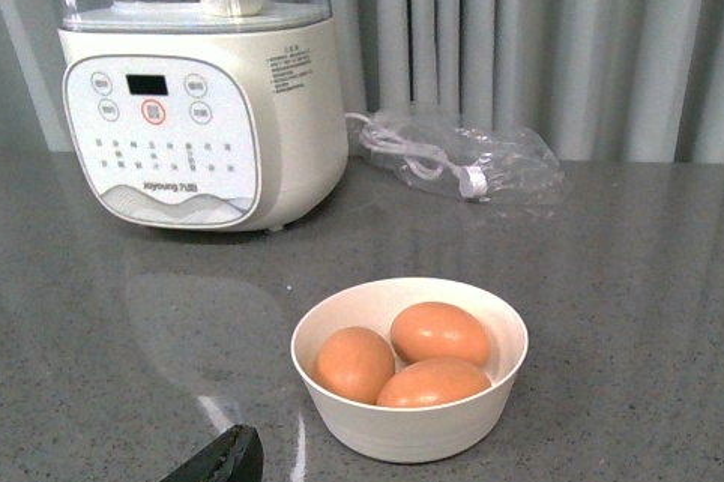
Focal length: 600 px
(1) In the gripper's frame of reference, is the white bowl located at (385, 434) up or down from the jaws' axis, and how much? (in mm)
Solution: 115 mm down.
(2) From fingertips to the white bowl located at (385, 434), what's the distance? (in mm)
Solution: 176 mm.
